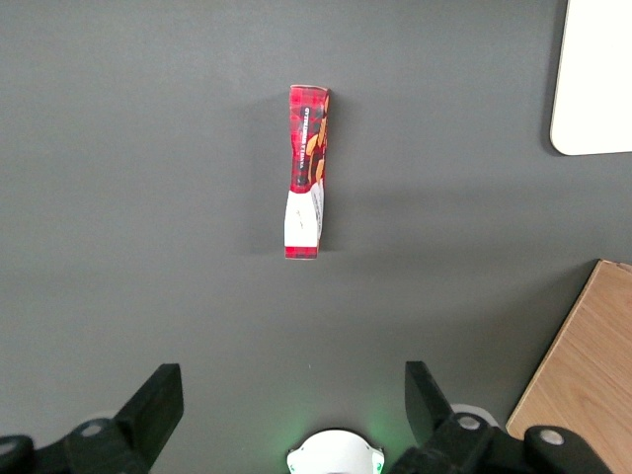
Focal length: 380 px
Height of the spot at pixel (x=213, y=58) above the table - 0.0 cm.
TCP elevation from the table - 41.6 cm.
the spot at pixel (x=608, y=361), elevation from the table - 11.9 cm.
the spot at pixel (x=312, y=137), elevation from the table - 9.9 cm.
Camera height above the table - 55.3 cm.
